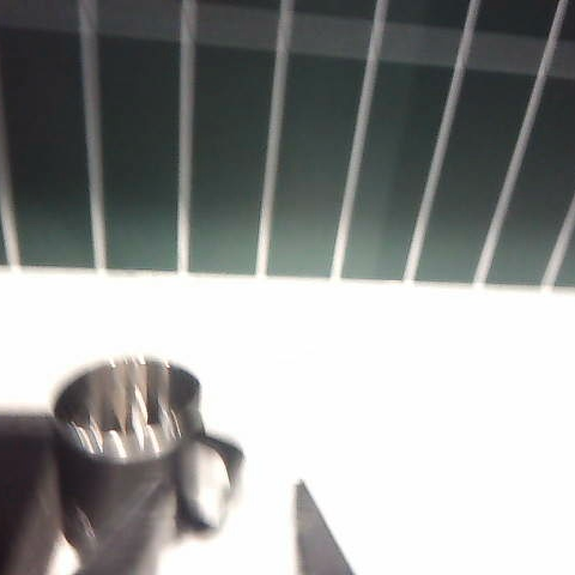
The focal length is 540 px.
Where is the mug at (127, 455) left-right relative to the gripper fingers, and how far? Answer in millimeters. Leave out the unit. Count left as positive.
74
Suppose you drive the end effector forward by 50 millimeters. Would you still come up short of the mug at (127, 455)? (yes/no)
Yes.
